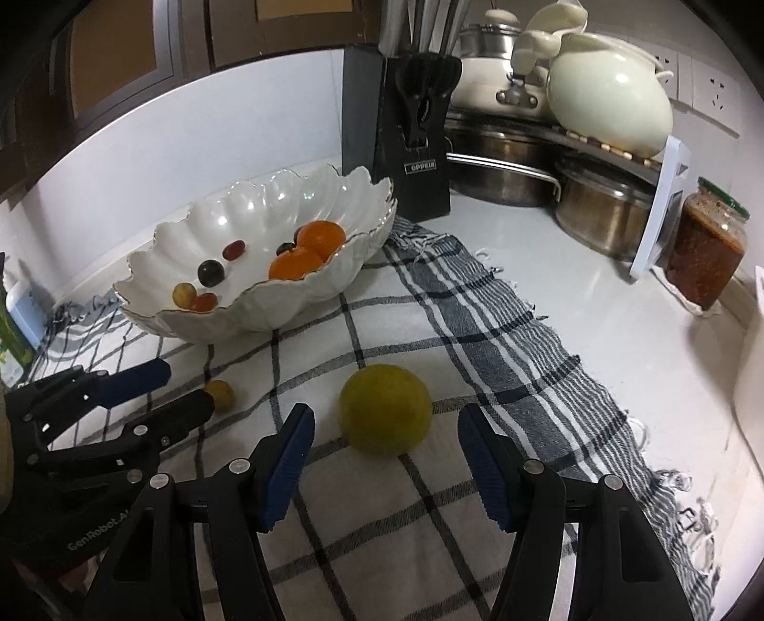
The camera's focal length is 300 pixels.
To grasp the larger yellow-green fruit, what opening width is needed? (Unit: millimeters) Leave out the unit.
44
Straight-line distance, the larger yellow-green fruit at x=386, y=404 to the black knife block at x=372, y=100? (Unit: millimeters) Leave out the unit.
284
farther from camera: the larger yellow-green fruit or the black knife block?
black knife block
